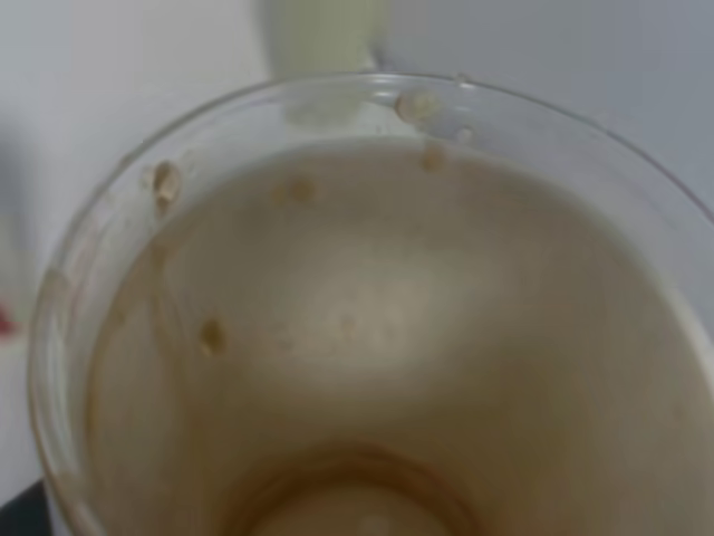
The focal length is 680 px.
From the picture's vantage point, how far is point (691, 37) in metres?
0.39

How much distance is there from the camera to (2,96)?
0.26 meters
